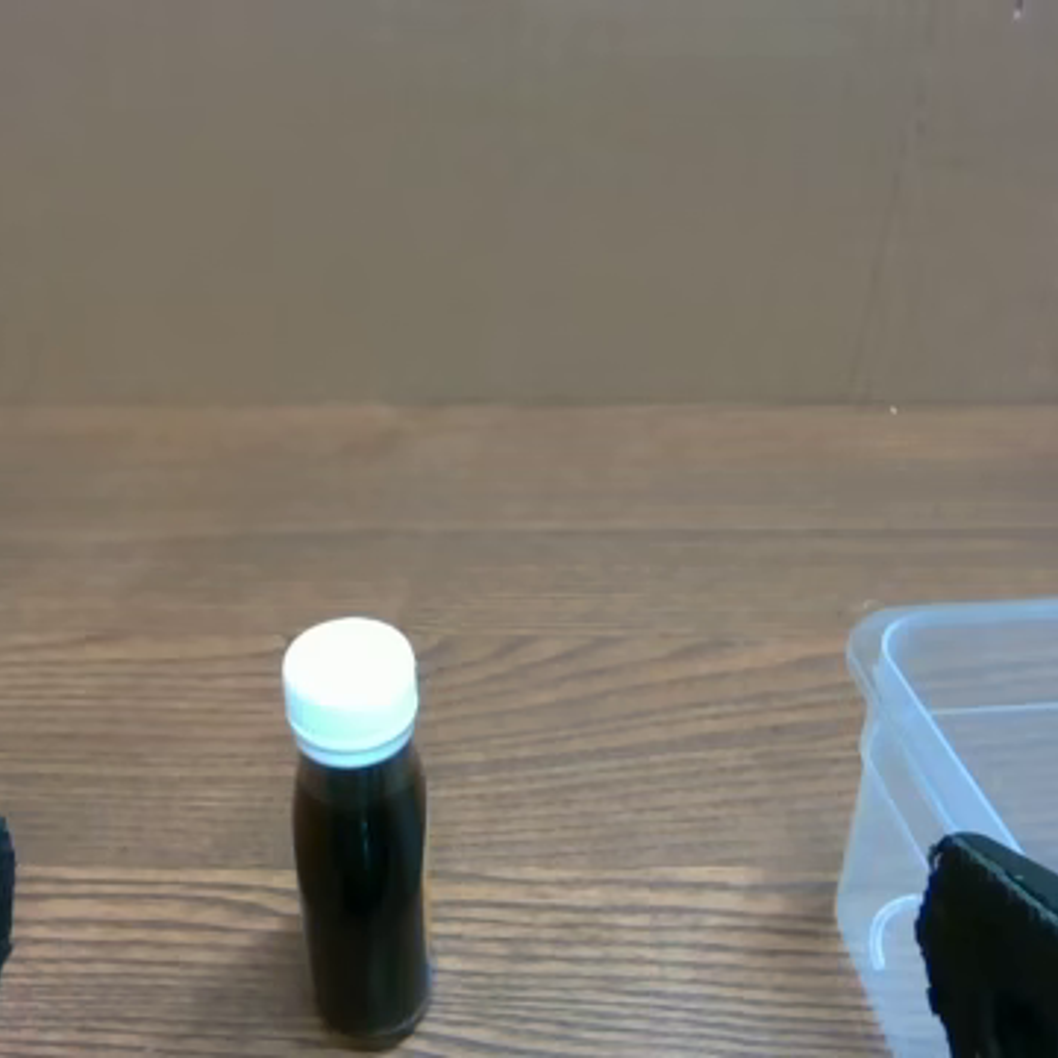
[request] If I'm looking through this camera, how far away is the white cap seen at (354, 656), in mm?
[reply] The depth is 215 mm.
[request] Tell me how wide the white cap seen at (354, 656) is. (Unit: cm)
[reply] The white cap seen at (354, 656): about 2.8 cm.
